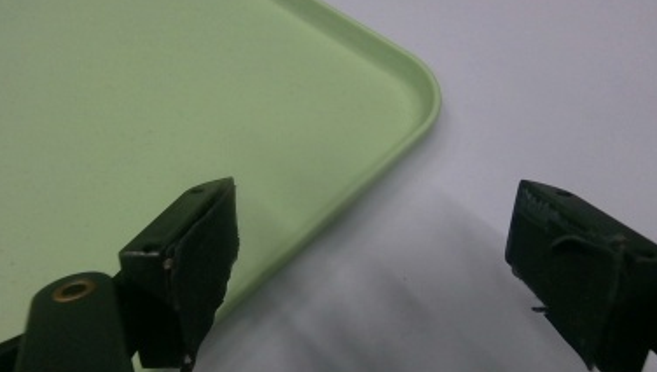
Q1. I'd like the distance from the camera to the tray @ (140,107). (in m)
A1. Around 0.170 metres

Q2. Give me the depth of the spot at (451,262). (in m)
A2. Around 0.136 metres

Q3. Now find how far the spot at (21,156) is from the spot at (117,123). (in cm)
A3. Around 3.7 centimetres

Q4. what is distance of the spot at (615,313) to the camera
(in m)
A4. Around 0.066 metres

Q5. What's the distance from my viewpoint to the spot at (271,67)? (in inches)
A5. Around 7.3 inches

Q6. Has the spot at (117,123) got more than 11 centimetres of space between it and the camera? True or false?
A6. True

